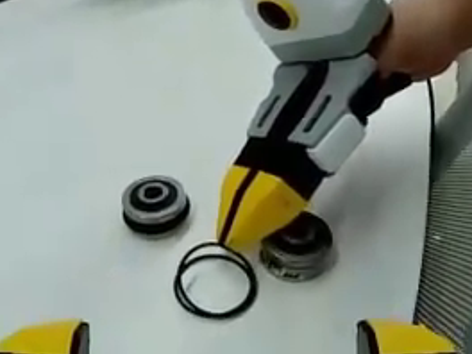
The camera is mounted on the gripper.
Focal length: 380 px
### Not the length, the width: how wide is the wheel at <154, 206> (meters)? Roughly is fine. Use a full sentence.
The span of the wheel at <154, 206> from edge to edge is 0.04 meters.

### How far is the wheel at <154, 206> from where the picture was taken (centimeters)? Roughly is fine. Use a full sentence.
From where the picture was taken, the wheel at <154, 206> is about 23 centimeters away.

